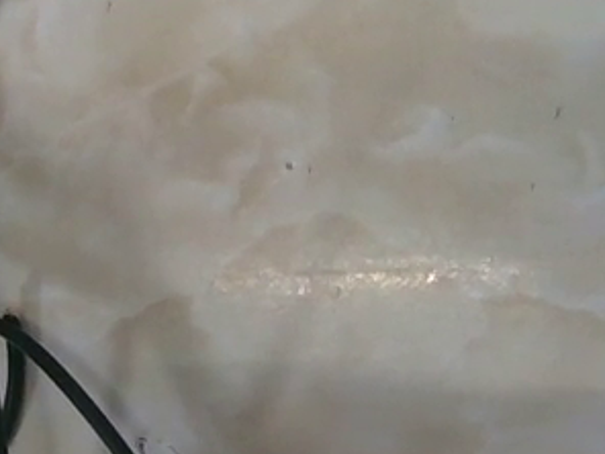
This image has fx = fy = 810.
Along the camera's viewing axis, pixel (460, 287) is 0.133 meters out.
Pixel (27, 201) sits 0.158 meters from the camera.
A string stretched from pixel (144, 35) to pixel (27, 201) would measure 0.041 meters.
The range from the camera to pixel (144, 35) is 0.150 meters.
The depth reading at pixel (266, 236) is 0.143 meters.
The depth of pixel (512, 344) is 0.131 meters.
